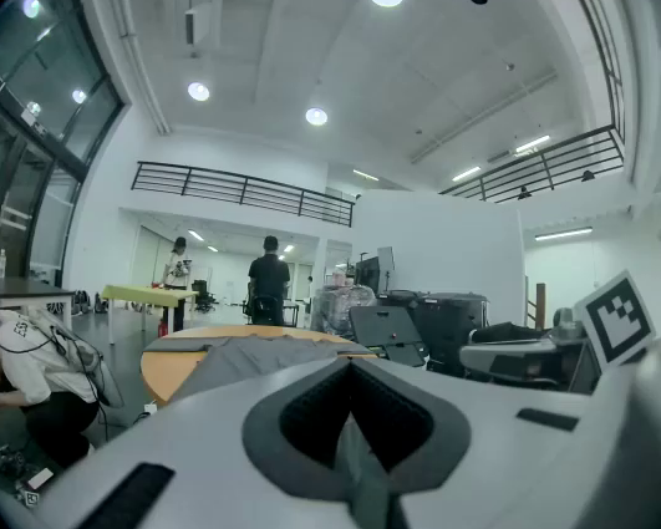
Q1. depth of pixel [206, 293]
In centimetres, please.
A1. 660.1

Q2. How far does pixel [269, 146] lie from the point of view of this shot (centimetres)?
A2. 481.7

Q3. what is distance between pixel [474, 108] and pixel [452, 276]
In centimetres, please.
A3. 526.6

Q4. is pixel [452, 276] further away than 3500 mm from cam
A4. nope

